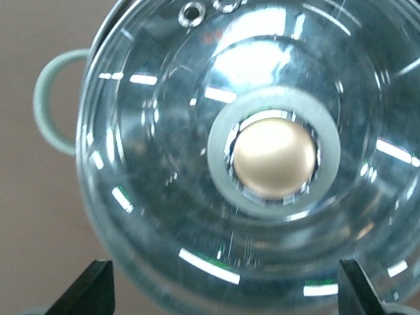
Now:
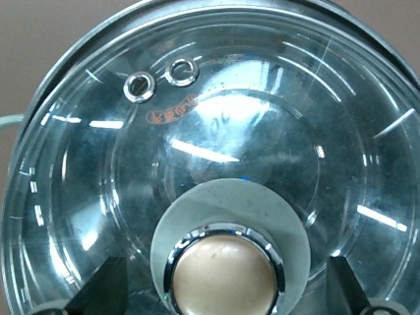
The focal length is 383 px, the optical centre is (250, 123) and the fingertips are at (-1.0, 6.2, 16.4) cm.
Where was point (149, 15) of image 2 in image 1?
out of view
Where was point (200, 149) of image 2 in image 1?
[237, 77]
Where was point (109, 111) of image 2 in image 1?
[166, 34]
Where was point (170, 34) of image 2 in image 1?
out of view
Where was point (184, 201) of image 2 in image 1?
[235, 103]
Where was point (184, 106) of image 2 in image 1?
[228, 31]
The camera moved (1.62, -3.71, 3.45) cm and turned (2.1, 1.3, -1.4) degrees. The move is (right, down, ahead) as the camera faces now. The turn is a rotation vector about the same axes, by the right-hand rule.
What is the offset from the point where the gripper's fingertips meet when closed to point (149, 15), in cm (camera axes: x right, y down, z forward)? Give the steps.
Same point in image 1: out of view, so can't triangulate
Depth ~ 18.3 cm
Right of the camera = (x - centre x) * depth / focal length = (149 - 250) * 18.3 / 383 = -4.8 cm
Down from the camera = (y - centre y) * depth / focal length = (15 - 123) * 18.3 / 383 = -5.2 cm
From the fingertips = (right, down, depth) - fingertips = (-4.8, -5.2, 18.3) - (-1.0, 6.2, 16.4) = (-3.8, -11.4, 1.9) cm
Between the fingers? no
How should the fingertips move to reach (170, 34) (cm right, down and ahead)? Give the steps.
Same point in image 1: out of view, so can't triangulate
Depth ~ 18.4 cm
Right of the camera = (x - centre x) * depth / focal length = (170 - 250) * 18.4 / 383 = -3.8 cm
Down from the camera = (y - centre y) * depth / focal length = (34 - 123) * 18.4 / 383 = -4.3 cm
From the fingertips = (right, down, depth) - fingertips = (-3.8, -4.3, 18.4) - (-1.0, 6.2, 16.4) = (-2.8, -10.5, 2.0) cm
Between the fingers? no
